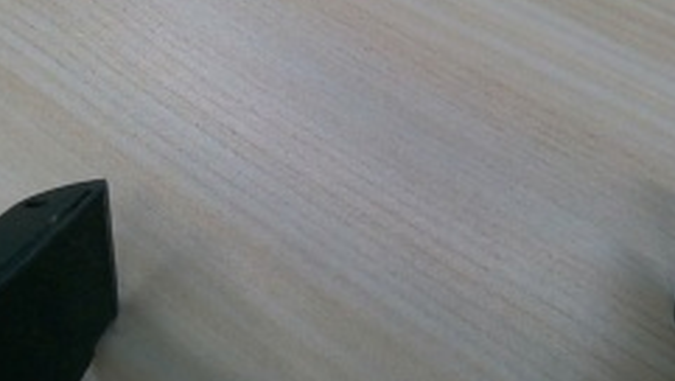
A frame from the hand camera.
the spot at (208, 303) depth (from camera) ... 0.104 m
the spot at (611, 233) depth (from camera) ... 0.108 m
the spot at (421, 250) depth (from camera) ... 0.106 m
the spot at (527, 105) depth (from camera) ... 0.117 m
